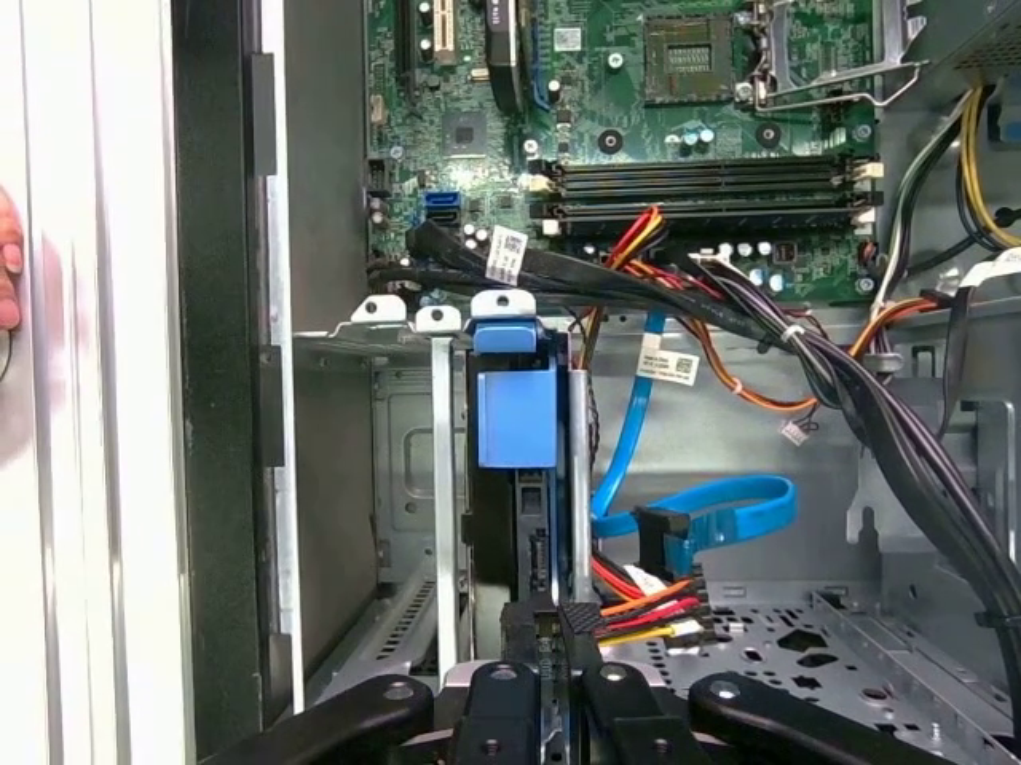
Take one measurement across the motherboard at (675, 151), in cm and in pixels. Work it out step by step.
Real span ≈ 24.3 cm
Opposite edges: (369, 151), (875, 151)
Span in the image = 875 - 369 = 506 px
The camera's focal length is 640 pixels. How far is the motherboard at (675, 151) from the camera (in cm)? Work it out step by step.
Depth = focal length · real span / span in the image = 640 · 24.3 / 506 = 30.7 cm
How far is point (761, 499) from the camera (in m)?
0.199
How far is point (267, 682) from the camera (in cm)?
16.3
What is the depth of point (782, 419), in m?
0.318
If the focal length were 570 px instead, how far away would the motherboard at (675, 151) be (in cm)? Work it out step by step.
Depth = focal length · real span / span in the image = 570 · 24.3 / 506 = 27.4 cm
